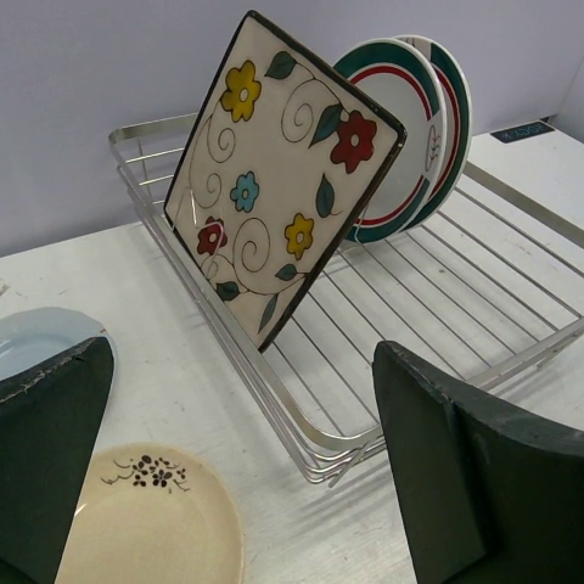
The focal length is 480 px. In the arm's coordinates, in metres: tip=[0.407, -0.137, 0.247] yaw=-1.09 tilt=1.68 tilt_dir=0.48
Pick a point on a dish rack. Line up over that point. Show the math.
Dish rack: at (492, 286)
Where the gripper would land: (241, 574)
Error right in the picture ≈ 0.258 m
Error up in the picture ≈ 0.274 m
Picture right, in the arm's axes = (cos(yaw), sin(yaw)) = (cos(-1.09), sin(-1.09)) = (0.462, -0.887)
Picture up, in the arm's axes = (-sin(yaw), cos(yaw)) = (0.887, 0.462)
Move = error right · picture right + error up · picture up = 0.258 · (0.462, -0.887) + 0.274 · (0.887, 0.462) = (0.362, -0.102) m
New position = tip + move = (0.407, -0.137) + (0.362, -0.102) = (0.769, -0.239) m
Length of the move = √(0.362² + (-0.102)²) = 0.376 m
Lined up already (within 0.02 m)? 0.376 ≥ 0.02, so no
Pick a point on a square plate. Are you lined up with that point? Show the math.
Square plate: at (288, 152)
Where the gripper would land: (241, 574)
Error right in the picture ≈ 0.030 m
Error up in the picture ≈ 0.248 m
Picture right, in the arm's axes = (cos(yaw), sin(yaw)) = (cos(-1.09), sin(-1.09)) = (0.462, -0.887)
Picture up, in the arm's axes = (-sin(yaw), cos(yaw)) = (0.887, 0.462)
Move = error right · picture right + error up · picture up = 0.030 · (0.462, -0.887) + 0.248 · (0.887, 0.462) = (0.234, 0.088) m
New position = tip + move = (0.407, -0.137) + (0.234, 0.088) = (0.641, -0.049) m
Length of the move = √(0.234² + 0.088²) = 0.250 m
Lined up (within 0.02 m)? 0.250 ≥ 0.02, so no
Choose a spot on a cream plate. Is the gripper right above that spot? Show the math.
Cream plate: at (157, 522)
Where the gripper would land: (241, 574)
Error right in the picture ≈ -0.059 m
Error up in the picture ≈ 0.031 m
Picture right, in the arm's axes = (cos(yaw), sin(yaw)) = (cos(-1.09), sin(-1.09)) = (0.462, -0.887)
Picture up, in the arm's axes = (-sin(yaw), cos(yaw)) = (0.887, 0.462)
Move = error right · picture right + error up · picture up = -0.059 · (0.462, -0.887) + 0.031 · (0.887, 0.462) = (0.000, 0.067) m
New position = tip + move = (0.407, -0.137) + (0.000, 0.067) = (0.407, -0.070) m
Length of the move = √(0.000² + 0.067²) = 0.067 m
Lined up (within 0.02 m)? 0.067 ≥ 0.02, so no
